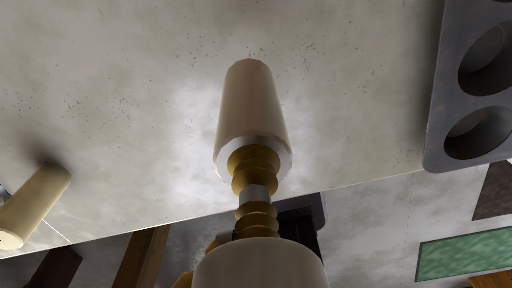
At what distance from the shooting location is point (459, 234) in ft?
6.633

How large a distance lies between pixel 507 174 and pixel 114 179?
2.195 metres

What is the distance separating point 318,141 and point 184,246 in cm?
194.5

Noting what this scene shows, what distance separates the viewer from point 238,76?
16.3 cm

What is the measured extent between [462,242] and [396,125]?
2.441 meters

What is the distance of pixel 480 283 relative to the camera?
2.353m

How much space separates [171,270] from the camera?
85.97 inches

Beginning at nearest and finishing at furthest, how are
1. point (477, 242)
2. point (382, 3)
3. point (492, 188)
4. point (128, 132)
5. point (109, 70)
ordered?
point (382, 3), point (109, 70), point (128, 132), point (492, 188), point (477, 242)

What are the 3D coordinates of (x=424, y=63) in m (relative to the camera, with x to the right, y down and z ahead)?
(0.170, -0.081, 0.263)

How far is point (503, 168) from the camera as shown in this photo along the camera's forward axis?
1606 mm

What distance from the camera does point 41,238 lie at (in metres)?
0.411

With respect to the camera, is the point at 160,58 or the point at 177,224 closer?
the point at 160,58

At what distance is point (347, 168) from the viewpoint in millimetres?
345

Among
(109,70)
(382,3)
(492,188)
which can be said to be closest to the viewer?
(382,3)

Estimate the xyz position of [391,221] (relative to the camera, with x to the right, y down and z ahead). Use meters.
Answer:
(0.983, 0.562, 1.893)

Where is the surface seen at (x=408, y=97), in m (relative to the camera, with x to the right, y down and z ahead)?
(0.167, -0.051, 0.286)

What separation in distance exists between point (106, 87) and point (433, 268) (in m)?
2.909

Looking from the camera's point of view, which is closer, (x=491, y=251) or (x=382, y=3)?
(x=382, y=3)

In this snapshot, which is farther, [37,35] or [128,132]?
[128,132]

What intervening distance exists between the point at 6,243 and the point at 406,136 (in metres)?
0.448

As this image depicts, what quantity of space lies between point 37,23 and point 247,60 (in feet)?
0.649

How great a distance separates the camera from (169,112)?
0.286m

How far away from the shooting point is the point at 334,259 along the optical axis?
2.173 meters
